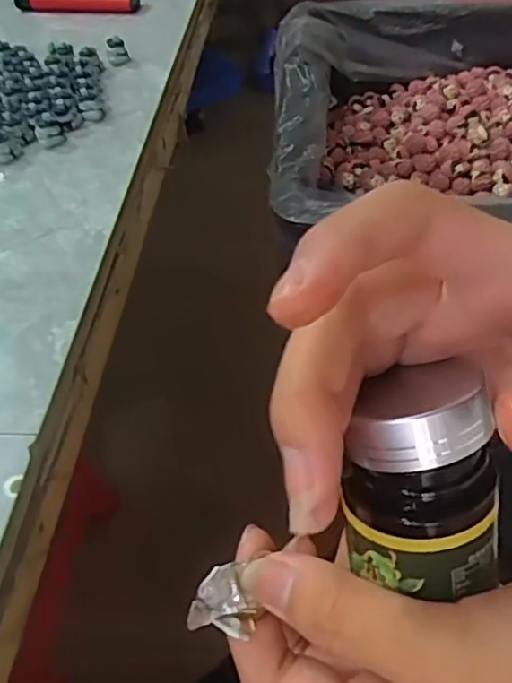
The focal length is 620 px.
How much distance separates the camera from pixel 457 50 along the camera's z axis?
2.302 ft

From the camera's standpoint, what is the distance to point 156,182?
29.6 cm

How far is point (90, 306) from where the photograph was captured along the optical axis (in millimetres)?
222

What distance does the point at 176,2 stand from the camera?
390 mm

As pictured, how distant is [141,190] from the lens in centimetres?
27.6

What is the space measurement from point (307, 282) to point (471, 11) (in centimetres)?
71.2

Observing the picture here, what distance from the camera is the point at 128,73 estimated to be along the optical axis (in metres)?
0.333

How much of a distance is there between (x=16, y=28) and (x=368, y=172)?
0.341 metres

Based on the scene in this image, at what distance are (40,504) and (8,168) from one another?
0.531 feet

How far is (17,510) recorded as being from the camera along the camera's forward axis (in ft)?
0.562

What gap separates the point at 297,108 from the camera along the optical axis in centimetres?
54.2

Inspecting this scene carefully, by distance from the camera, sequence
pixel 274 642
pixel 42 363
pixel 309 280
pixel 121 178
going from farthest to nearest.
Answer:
pixel 121 178 → pixel 42 363 → pixel 274 642 → pixel 309 280

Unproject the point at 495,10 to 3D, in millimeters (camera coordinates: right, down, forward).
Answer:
(276, -382, 680)

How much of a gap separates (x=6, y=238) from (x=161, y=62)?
0.155 metres

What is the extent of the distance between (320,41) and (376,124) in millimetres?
109

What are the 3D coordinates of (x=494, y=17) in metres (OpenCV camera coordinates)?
(0.275, -0.375, 0.682)

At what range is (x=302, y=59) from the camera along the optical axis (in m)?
0.601

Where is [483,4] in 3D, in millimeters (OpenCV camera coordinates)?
(263, -390, 681)

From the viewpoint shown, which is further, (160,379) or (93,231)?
(160,379)

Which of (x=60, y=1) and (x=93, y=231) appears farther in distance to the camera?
(x=60, y=1)

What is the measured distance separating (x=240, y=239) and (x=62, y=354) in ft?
2.334

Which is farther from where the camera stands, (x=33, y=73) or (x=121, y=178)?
(x=33, y=73)

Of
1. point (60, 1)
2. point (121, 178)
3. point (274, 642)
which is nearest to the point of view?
point (274, 642)
